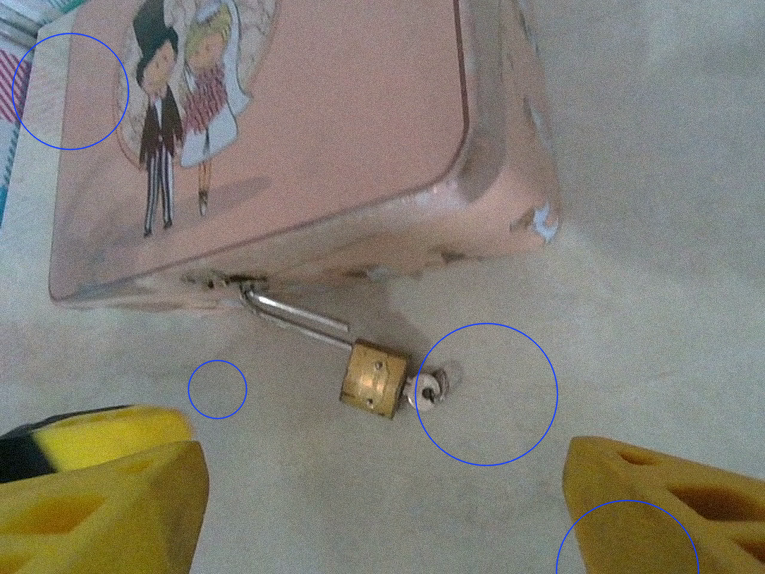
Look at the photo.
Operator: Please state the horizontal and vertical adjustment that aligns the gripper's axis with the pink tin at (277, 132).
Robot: Approximately 1.4 inches to the left and 2.0 inches up.
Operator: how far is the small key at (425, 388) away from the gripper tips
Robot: 4.5 inches in a straight line.
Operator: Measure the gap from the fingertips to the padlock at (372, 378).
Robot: Approximately 4.5 inches.
